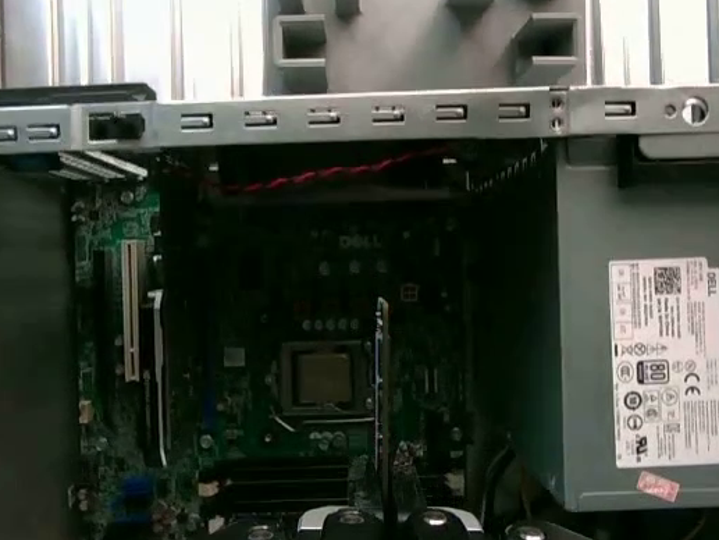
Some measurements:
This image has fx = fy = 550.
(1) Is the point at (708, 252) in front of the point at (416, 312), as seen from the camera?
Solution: Yes.
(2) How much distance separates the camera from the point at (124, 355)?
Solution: Approximately 337mm.
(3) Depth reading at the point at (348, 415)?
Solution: Approximately 344mm.
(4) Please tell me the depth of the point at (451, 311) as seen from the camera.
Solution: Approximately 349mm.
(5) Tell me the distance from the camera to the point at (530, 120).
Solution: Approximately 193mm.
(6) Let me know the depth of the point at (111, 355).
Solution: Approximately 338mm.
